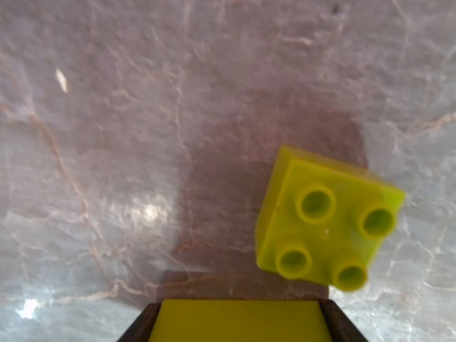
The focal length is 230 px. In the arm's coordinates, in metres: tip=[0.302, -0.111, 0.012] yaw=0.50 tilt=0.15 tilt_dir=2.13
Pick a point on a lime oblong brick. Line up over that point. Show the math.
Lime oblong brick: at (240, 339)
Spot straight below the gripper: (240, 313)
Error right in the picture ≈ 0.001 m
Error up in the picture ≈ 0.005 m, after correcting for the viewing angle (in raw pixels, the point is below the landing spot)
Picture right, in the arm's axes = (cos(yaw), sin(yaw)) = (cos(0.50), sin(0.50)) = (0.878, 0.479)
Picture up, in the arm's axes = (-sin(yaw), cos(yaw)) = (-0.479, 0.878)
Move = error right × picture right + error up × picture up = 0.001 × (0.878, 0.479) + 0.005 × (-0.479, 0.878) = (-0.002, 0.005) m
Target = tip + move = (0.302, -0.111) + (-0.002, 0.005) = (0.300, -0.106) m
Distance to move = √((-0.002)² + 0.005²) = 0.005 m
Lined up before the move (within 0.02 m)? 0.005 < 0.02, so yes
